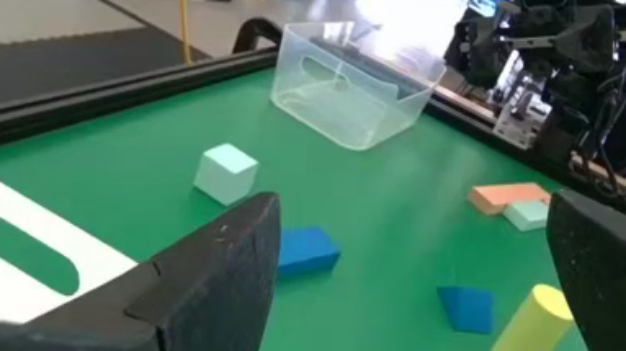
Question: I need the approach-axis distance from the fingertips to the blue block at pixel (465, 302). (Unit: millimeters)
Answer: approx. 210 millimeters

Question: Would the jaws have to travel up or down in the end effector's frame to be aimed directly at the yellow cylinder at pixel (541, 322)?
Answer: down

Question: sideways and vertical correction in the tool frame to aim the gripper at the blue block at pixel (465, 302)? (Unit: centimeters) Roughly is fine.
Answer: right 6 centimeters, down 18 centimeters

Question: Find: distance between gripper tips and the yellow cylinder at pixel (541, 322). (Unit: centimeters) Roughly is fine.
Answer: approx. 25 centimeters

